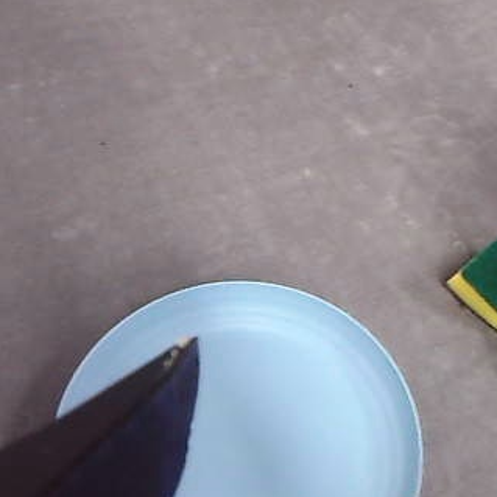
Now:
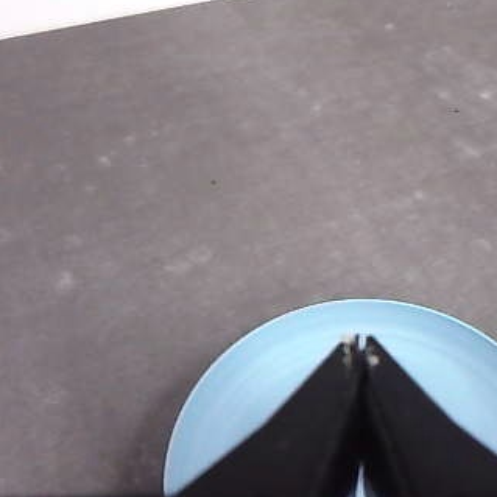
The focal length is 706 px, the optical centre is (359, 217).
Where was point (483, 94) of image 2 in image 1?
[377, 69]
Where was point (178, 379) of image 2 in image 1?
[64, 349]
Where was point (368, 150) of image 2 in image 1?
[262, 120]
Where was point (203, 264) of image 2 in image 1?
[91, 231]
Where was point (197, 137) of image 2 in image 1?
[87, 92]
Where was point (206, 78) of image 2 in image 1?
[99, 25]
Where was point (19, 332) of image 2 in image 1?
out of view
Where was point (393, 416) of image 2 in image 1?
on the gripper
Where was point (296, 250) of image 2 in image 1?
[186, 222]
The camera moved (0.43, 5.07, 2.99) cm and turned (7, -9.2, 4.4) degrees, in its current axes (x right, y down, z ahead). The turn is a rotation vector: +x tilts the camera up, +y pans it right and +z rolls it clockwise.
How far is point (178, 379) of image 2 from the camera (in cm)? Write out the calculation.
In image 1: (64, 349)
Lens distortion: small
With the camera's turn undone = (64, 349) rotated by (-7, 9.2, -4.4) degrees = (197, 449)
Disparity in y = 449 - 379 = 70 px
Pixels from centre = 449 - 217 = 232 px
Depth = (focal length * move down - pixels from centre * move ahead) / disparity = (706 * 5.07 - 232 * 2.99) / 70 = (3579.42 - 693.68) / 70 = 2885.74 / 70 = 41.2 cm
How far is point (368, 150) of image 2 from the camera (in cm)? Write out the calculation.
In image 1: (262, 120)
Lens distortion: small
With the camera's turn undone = (262, 120) rotated by (-7, 9.2, -4.4) degrees = (373, 211)
Disparity in y = 211 - 150 = 61 px
Pixels from centre = 211 - 217 = -6 px
Depth = (focal length * move down - pixels from centre * move ahead) / disparity = (706 * 5.07 - (-6) * 2.99) / 61 = (3579.42 - (-17.94)) / 61 = 3597.36 / 61 = 59.0 cm
